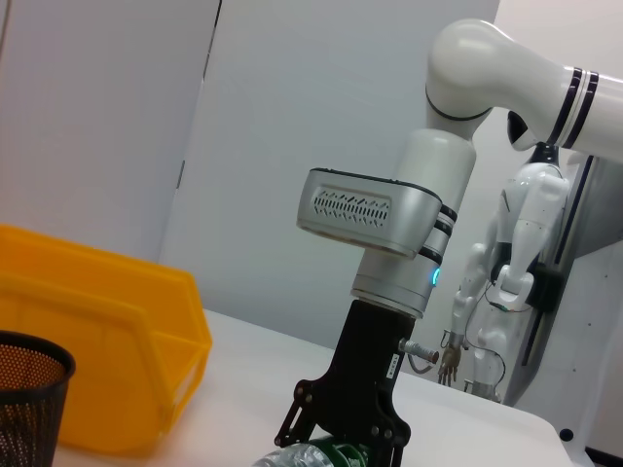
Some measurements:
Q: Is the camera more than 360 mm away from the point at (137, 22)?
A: Yes.
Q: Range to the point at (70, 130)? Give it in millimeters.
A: The camera is 605 mm from the point at (70, 130).
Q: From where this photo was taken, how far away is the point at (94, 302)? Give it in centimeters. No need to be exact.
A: 41 cm from the camera.
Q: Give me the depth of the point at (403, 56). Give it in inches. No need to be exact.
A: The camera is 34 in from the point at (403, 56).
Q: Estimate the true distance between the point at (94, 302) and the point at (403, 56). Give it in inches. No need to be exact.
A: About 24 in, straight-line.
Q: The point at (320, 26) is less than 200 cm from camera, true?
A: Yes.
